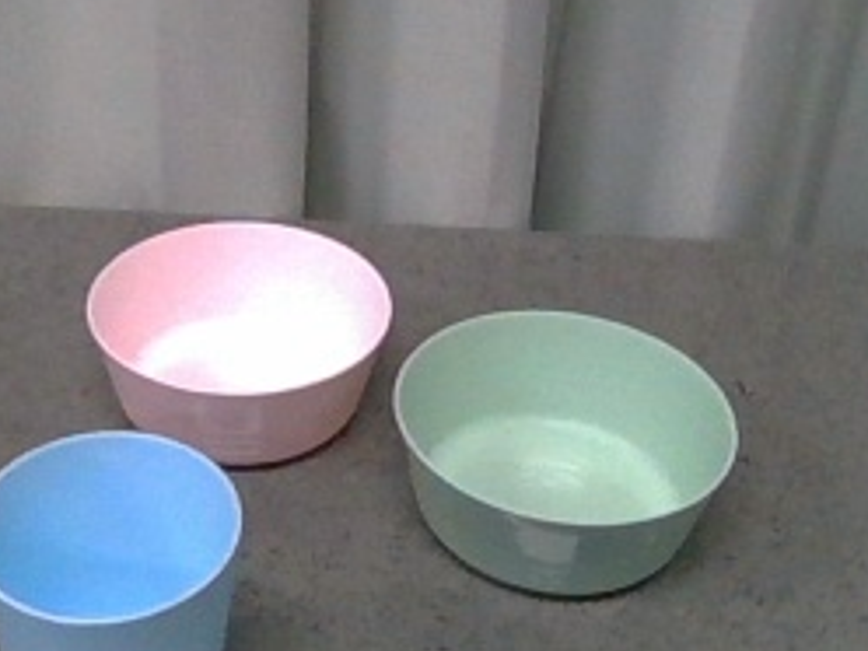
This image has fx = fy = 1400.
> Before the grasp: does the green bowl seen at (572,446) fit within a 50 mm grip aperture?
no
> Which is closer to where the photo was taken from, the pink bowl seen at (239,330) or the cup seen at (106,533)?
The cup is nearer.
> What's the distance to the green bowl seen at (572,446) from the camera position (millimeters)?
Roughly 535 mm from the viewpoint.
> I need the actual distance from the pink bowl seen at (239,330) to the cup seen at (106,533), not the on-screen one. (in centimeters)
Straight line: 18.3 cm.
